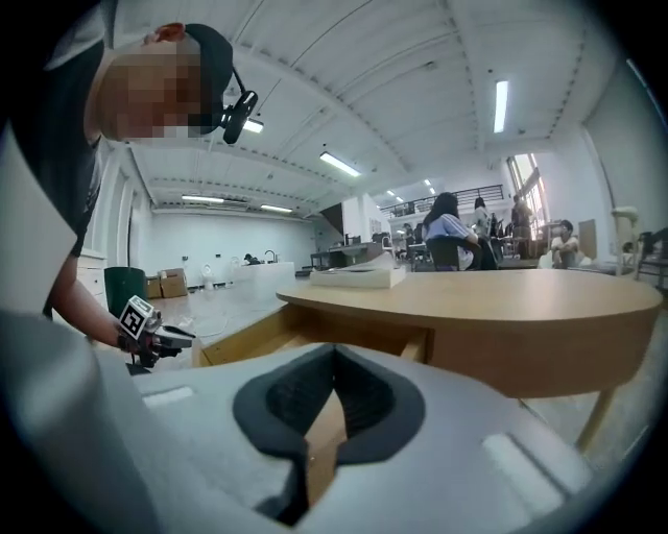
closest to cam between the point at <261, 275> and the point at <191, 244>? point at <261, 275>
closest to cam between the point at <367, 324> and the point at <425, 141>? point at <367, 324>
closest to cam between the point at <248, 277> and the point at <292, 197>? point at <248, 277>
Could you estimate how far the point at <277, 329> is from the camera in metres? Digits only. 0.4
